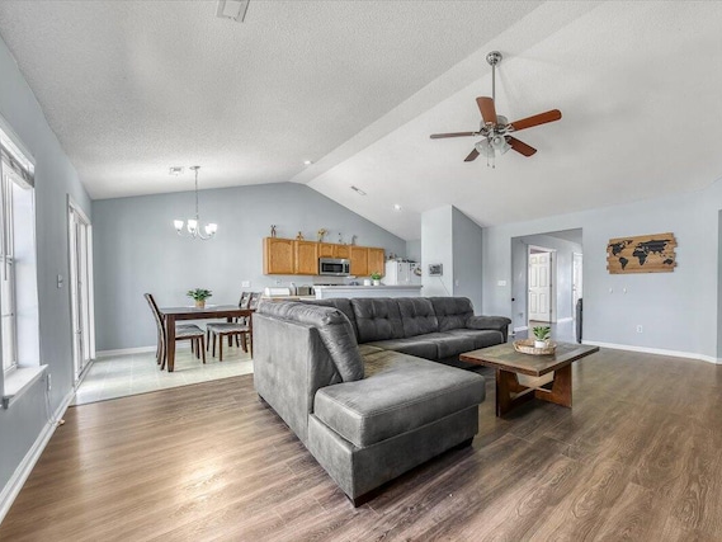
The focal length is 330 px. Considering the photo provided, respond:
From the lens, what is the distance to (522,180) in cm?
496

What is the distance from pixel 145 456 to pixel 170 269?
4.37m

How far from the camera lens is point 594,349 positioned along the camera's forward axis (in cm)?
290

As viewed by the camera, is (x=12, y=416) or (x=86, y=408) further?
(x=86, y=408)

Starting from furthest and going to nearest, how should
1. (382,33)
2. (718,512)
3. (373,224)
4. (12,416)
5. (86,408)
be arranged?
(373,224), (86,408), (382,33), (12,416), (718,512)

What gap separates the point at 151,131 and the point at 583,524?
170 inches

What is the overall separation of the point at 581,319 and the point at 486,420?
4263mm

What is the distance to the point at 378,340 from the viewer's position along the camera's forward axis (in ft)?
11.9

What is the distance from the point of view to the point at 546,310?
8391 millimetres

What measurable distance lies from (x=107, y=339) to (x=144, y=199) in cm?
233

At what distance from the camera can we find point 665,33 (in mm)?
2414

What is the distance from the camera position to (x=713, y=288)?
4.11 metres

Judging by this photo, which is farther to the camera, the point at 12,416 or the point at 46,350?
the point at 46,350

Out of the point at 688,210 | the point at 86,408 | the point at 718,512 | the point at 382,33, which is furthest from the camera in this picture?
the point at 688,210

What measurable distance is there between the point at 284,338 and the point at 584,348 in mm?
2668

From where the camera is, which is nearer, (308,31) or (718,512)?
(718,512)

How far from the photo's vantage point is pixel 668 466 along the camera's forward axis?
185 centimetres

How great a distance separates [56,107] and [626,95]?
4.91 meters

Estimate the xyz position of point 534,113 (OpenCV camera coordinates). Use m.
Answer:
(1.89, -1.70, 3.48)

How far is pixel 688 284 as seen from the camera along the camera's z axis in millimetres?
4421

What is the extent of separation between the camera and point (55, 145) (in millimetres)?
3083

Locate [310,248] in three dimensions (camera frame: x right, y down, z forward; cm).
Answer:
(-109, -50, 735)

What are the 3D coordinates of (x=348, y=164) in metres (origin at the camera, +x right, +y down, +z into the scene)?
(-0.21, -1.92, 5.99)
